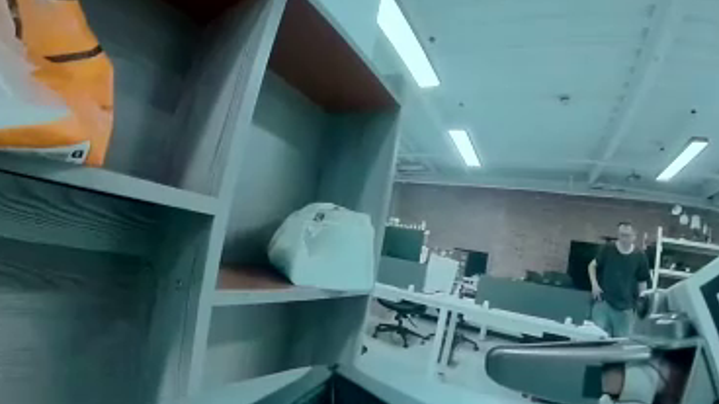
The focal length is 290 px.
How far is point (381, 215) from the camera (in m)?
0.406
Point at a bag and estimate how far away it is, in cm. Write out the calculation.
Location: (321, 246)
Edges: (318, 287), (328, 203)
Apparent size = √((328 − 318)² + (287 − 203)²) = 85 px
Actual size ≈ 9.1 cm
Distance from the camera = focal length × actual size ÷ apparent size = 290 × 9.1 ÷ 85 = 31.0 cm
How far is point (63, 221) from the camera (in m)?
0.207
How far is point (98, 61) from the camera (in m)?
0.124
